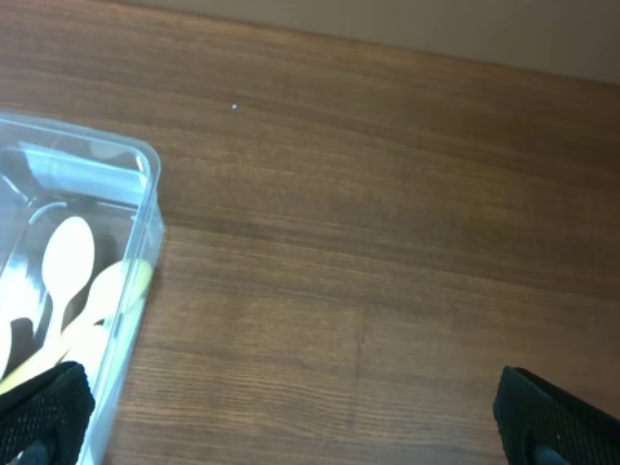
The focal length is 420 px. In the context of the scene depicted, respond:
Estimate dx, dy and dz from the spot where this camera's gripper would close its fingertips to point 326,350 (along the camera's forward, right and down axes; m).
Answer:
(0.242, 0.017, 0.060)

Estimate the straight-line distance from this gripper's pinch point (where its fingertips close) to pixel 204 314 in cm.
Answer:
25.0

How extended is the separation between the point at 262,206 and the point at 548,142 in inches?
12.34

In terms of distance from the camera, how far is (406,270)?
373 millimetres

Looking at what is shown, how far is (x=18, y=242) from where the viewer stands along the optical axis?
321 mm

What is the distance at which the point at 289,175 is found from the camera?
0.39m

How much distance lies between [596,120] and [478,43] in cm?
16.0

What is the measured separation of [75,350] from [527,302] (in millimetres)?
375

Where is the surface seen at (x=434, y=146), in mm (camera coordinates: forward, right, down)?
(425, 124, -86)

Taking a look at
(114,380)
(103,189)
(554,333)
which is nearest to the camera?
(114,380)

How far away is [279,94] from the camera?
1.358 feet

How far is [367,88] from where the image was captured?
436mm

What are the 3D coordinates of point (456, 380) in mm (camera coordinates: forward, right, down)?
(347, 120, 121)

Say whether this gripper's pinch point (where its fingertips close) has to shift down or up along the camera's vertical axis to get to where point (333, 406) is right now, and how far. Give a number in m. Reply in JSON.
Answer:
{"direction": "down", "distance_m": 0.099}

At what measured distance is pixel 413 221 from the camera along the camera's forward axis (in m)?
0.39

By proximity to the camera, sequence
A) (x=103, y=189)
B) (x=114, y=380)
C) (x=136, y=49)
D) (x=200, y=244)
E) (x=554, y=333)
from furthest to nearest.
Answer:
(x=136, y=49) > (x=554, y=333) > (x=200, y=244) > (x=103, y=189) > (x=114, y=380)

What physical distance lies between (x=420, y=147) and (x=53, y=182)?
13.01 inches

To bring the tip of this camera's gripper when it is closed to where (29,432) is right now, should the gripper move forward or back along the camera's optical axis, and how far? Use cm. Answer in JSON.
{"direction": "back", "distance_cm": 2.3}

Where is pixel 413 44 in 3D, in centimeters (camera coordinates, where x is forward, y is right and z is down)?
(45.8, 11.3, -20.4)

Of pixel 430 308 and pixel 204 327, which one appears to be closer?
pixel 204 327

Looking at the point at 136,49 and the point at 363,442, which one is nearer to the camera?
the point at 363,442

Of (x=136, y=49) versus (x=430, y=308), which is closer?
(x=430, y=308)

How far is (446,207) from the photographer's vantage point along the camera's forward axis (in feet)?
1.32

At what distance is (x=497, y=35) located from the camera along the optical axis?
44.1cm

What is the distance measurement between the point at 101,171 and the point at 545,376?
39.3 cm

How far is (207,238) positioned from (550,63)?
42.3 cm

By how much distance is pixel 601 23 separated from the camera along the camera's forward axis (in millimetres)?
421
